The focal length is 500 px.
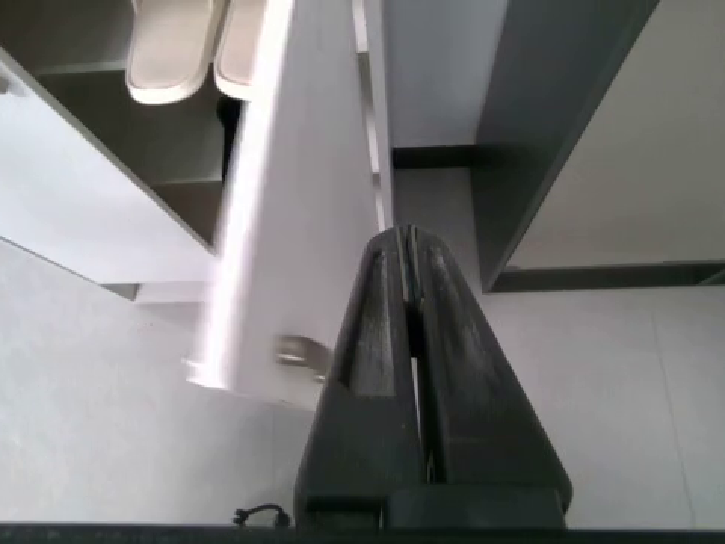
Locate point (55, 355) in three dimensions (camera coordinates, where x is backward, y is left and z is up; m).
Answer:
(-1.022, 0.634, -0.173)

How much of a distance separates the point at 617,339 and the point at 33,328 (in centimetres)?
119.7

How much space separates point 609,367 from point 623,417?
98 millimetres

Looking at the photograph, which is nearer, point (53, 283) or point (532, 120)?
point (532, 120)

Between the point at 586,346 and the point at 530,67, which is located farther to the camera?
the point at 586,346

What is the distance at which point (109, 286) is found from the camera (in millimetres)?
1035

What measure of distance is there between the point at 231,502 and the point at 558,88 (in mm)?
906

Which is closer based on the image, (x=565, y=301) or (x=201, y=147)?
(x=201, y=147)

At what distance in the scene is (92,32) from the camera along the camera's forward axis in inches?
19.57

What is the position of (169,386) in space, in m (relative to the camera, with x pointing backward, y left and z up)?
(-1.003, 0.390, -0.230)

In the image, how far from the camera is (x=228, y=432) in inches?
38.14

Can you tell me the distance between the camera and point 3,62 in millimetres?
409

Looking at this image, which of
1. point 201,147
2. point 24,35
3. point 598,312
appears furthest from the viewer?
point 598,312

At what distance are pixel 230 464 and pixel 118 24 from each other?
0.780 meters

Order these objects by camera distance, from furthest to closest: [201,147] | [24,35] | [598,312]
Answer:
[598,312] > [201,147] > [24,35]

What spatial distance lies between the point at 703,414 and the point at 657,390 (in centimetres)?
9.5

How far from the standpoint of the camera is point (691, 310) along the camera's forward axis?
984 millimetres

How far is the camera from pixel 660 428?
0.944 metres

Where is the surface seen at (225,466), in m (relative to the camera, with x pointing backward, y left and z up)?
(-0.964, 0.267, -0.378)

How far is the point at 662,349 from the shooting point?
0.973 m

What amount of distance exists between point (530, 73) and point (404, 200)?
21.79 inches

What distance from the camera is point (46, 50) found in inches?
19.43

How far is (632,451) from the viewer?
94.0cm
